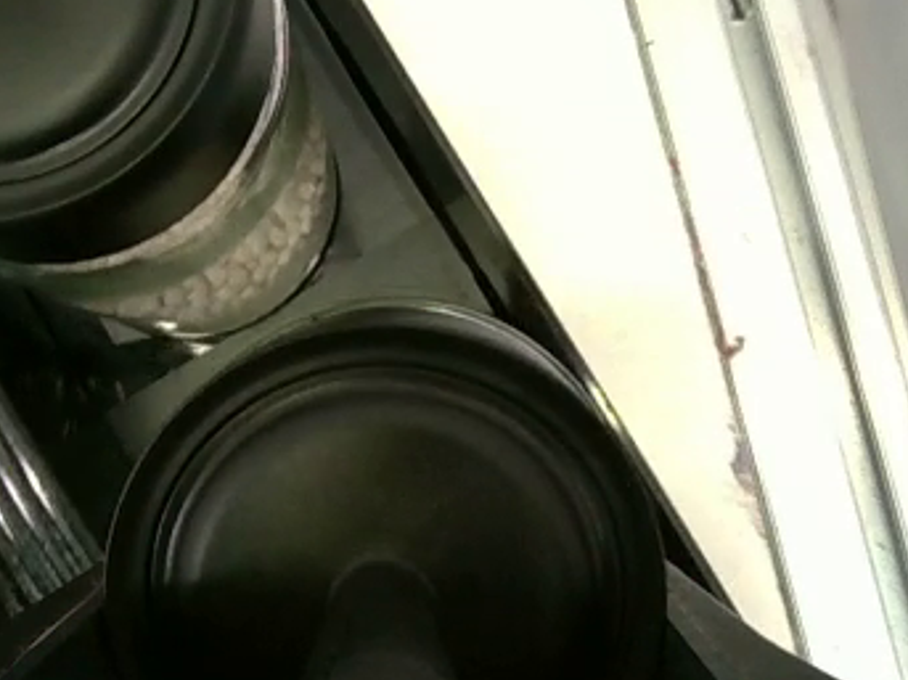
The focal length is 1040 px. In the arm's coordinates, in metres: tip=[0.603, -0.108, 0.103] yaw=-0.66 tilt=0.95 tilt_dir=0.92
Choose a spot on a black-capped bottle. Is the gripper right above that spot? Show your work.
Black-capped bottle: pixel (385, 522)
Going straight down, the gripper lands at: (393, 575)
Offset right in the image ≈ 0.001 m
Offset up in the image ≈ 0.007 m
Image right, in the arm's axes = (cos(yaw), sin(yaw)) = (cos(-0.66), sin(-0.66)) = (0.790, -0.613)
Image up, in the arm's axes = (-sin(yaw), cos(yaw)) = (0.613, 0.790)
Move = offset right × image right + offset up × image up = 0.001 × (0.790, -0.613) + 0.007 × (0.613, 0.790) = (0.005, 0.005) m
New position = tip + move = (0.603, -0.108) + (0.005, 0.005) = (0.608, -0.103) m
Length of the move = √(0.005² + 0.005²) = 0.007 m
Lined up (within 0.02 m)? 0.007 < 0.02, so yes
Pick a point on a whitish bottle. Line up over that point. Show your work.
Whitish bottle: pixel (27, 62)
Going straight down, the gripper lands at: (393, 575)
Offset right in the image ≈ -0.040 m
Offset up in the image ≈ 0.059 m
Image right, in the arm's axes = (cos(yaw), sin(yaw)) = (cos(-0.66), sin(-0.66)) = (0.790, -0.613)
Image up, in the arm's axes = (-sin(yaw), cos(yaw)) = (0.613, 0.790)
Move = offset right × image right + offset up × image up = -0.040 × (0.790, -0.613) + 0.059 × (0.613, 0.790) = (0.005, 0.071) m
New position = tip + move = (0.603, -0.108) + (0.005, 0.071) = (0.608, -0.037) m
Length of the move = √(0.005² + 0.071²) = 0.071 m
Lined up before moving (within 0.02 m)? 0.071 ≥ 0.02, so no
